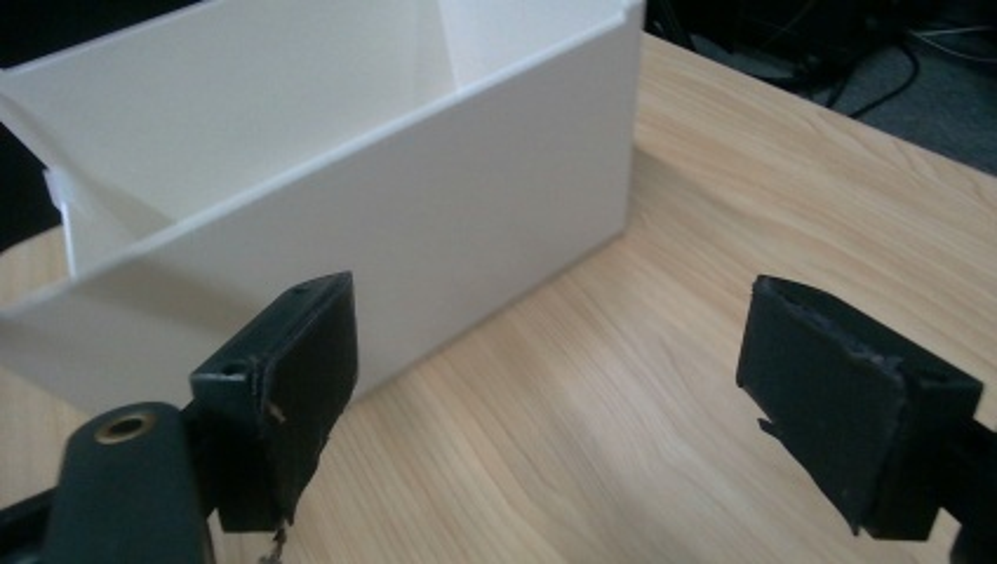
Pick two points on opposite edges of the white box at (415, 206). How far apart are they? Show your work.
Physical size: about 30.1 cm
Opposite edges: (59, 206), (626, 206)
Size in the image = 626 - 59 = 567 px
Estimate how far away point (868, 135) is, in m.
0.366
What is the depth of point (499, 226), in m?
0.260
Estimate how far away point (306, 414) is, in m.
0.077
